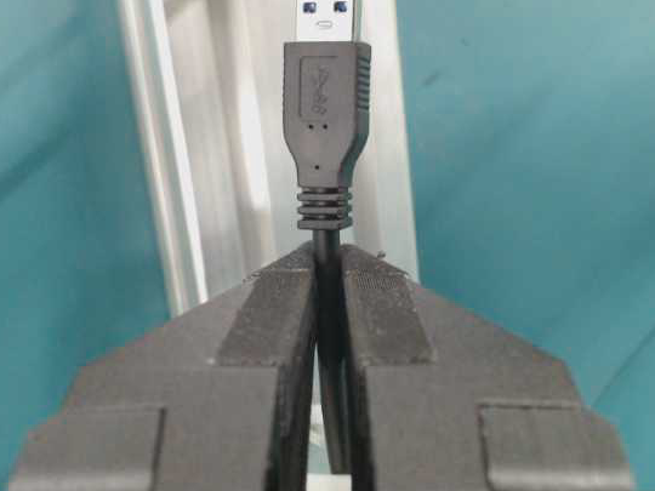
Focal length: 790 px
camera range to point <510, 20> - 9.6 inches
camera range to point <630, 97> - 10.8 inches
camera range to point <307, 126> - 5.7 inches
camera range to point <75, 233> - 7.4 inches
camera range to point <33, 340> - 7.4 inches
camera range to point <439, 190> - 9.5 inches
